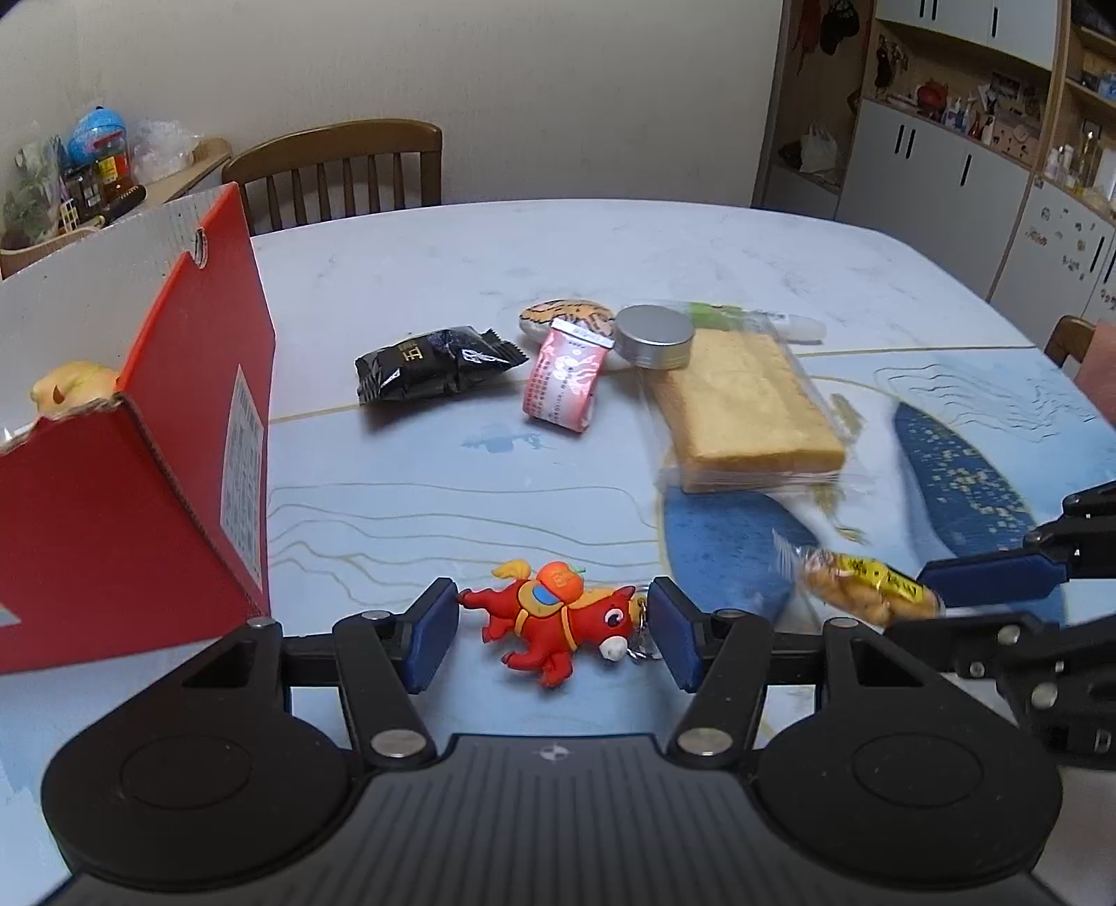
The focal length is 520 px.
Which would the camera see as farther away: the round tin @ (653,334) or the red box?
The round tin.

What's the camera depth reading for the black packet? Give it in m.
0.239 meters.

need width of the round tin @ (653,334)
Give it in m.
0.038 meters.

